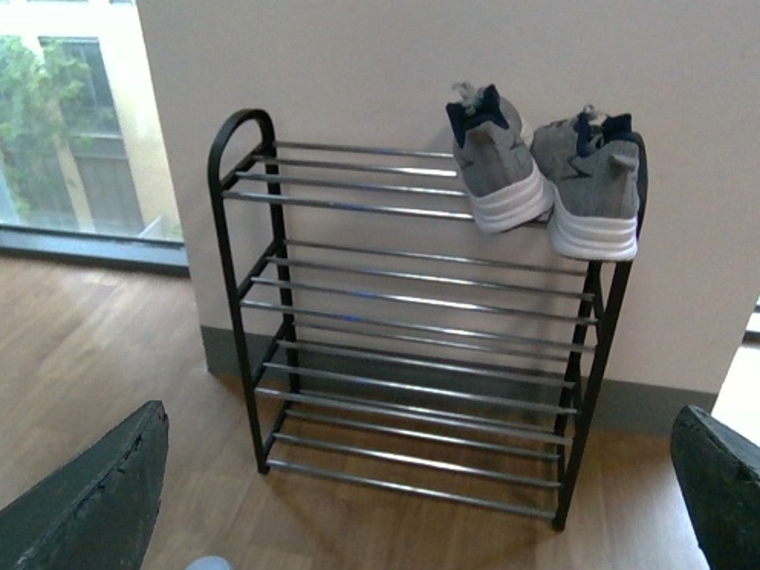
Q1. What length does the sneaker seen at <511, 194> have in cm? Leave out the unit.
A1. 13.9

Q2. will need to grip the sneaker seen at <511, 194>, how wide is it
Give it in cm. Leave out the unit.
A2. 6.8

Q3. Camera-to-sneaker seen at <511, 194> range in cm? Leave out the unit.
A3. 58.5

